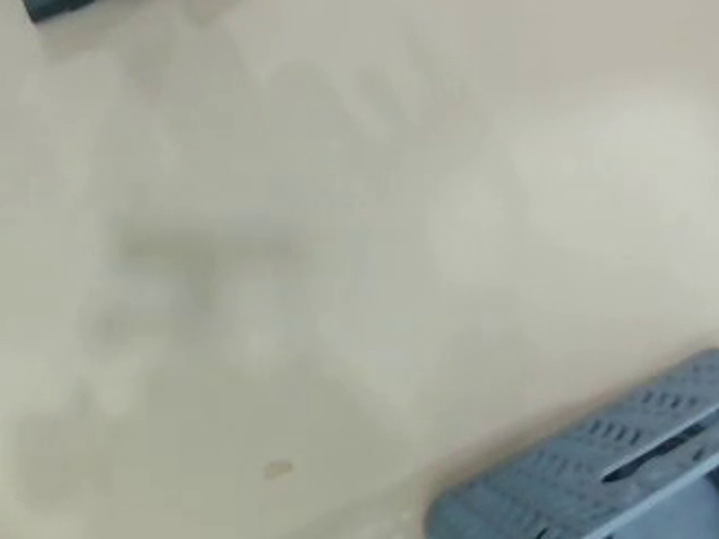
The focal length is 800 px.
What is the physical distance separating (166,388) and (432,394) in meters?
0.123

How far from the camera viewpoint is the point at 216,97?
0.354 metres

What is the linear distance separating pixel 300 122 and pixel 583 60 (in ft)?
0.504

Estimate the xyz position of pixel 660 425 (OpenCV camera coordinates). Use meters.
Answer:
(0.134, 0.064, 0.330)

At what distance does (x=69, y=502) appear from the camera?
33.2 cm

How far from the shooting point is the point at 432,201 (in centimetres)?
37.6

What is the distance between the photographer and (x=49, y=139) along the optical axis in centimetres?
33.6

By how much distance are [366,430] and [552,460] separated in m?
0.088

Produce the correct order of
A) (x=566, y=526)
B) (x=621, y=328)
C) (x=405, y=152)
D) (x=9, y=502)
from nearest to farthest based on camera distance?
(x=566, y=526), (x=9, y=502), (x=405, y=152), (x=621, y=328)

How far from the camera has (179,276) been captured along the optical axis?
34.7 cm

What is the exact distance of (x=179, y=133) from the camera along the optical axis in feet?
1.147

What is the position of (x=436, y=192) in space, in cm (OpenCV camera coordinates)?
(3.7, -3.6, 37.6)

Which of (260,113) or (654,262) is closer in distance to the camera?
(260,113)

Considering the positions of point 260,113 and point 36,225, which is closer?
point 36,225

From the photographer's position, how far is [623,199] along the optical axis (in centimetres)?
40.0

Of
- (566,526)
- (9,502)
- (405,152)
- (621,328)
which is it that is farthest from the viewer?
(621,328)

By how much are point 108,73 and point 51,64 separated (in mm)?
27

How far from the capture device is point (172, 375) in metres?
0.345

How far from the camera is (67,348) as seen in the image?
33.5cm

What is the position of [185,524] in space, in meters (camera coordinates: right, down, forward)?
(-0.078, 0.115, 0.344)

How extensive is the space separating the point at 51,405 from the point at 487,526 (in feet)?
0.643

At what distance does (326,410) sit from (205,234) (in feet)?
0.317

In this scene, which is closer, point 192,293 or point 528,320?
point 192,293
